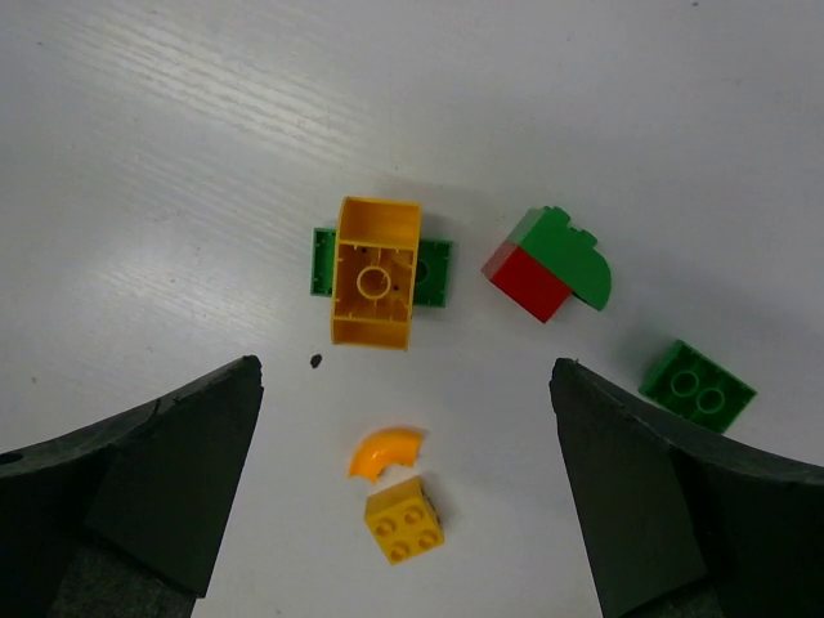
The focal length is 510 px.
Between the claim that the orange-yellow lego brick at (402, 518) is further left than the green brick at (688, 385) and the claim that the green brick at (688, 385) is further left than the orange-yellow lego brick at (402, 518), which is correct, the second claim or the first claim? The first claim
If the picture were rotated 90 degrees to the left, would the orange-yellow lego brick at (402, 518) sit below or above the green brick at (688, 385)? Below
